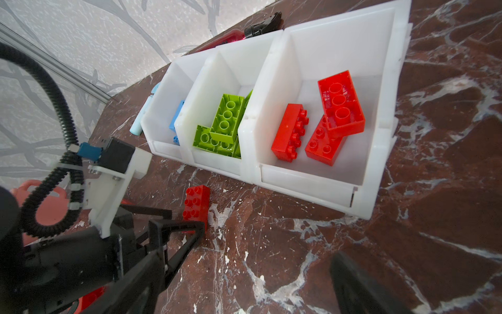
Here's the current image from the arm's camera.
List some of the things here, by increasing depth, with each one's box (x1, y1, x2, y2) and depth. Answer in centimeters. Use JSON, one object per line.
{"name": "red plastic object", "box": [318, 70, 365, 138], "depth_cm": 17.9}
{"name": "white plastic bin", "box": [239, 0, 410, 219], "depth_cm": 19.0}
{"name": "red plastic object", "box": [305, 115, 345, 166], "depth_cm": 20.1}
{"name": "red plastic object", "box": [271, 104, 309, 162], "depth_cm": 21.0}
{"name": "green toy brick", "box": [210, 94, 245, 144], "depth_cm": 24.4}
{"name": "red plastic object", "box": [182, 185, 210, 231], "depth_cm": 25.7}
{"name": "green toy brick", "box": [193, 125, 238, 157], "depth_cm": 26.2}
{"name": "white plastic bin", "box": [175, 30, 283, 182], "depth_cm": 30.4}
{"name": "black plastic object", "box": [244, 12, 282, 38], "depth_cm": 33.8}
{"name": "red plastic object", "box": [193, 29, 246, 53], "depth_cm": 35.6}
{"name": "white plastic bin", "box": [141, 49, 215, 162], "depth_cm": 36.3}

